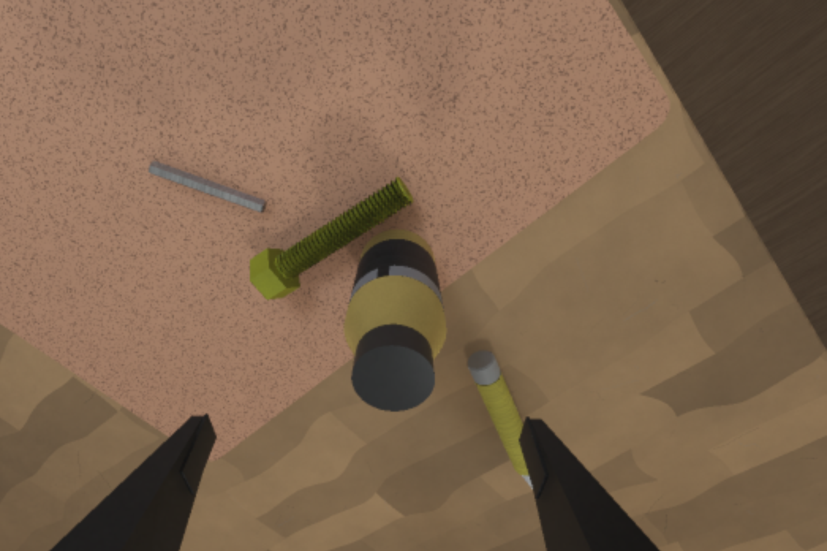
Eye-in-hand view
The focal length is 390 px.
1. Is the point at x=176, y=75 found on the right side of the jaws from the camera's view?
No
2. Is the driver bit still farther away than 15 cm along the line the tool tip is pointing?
No
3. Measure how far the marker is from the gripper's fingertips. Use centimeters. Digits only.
15.2
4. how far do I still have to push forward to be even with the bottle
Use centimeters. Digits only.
3.7
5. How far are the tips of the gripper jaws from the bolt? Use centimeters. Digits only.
11.2
